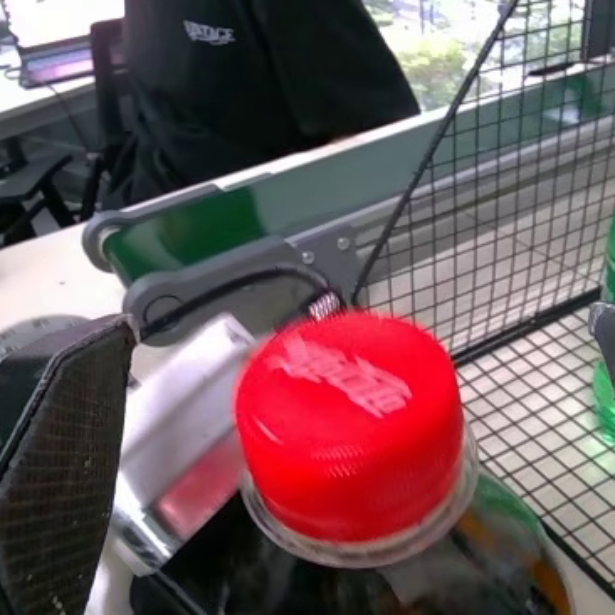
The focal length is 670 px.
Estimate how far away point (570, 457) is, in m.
0.312
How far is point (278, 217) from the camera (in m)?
0.447
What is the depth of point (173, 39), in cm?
86.1
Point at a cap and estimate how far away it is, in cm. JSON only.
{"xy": [350, 414], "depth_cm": 7.8}
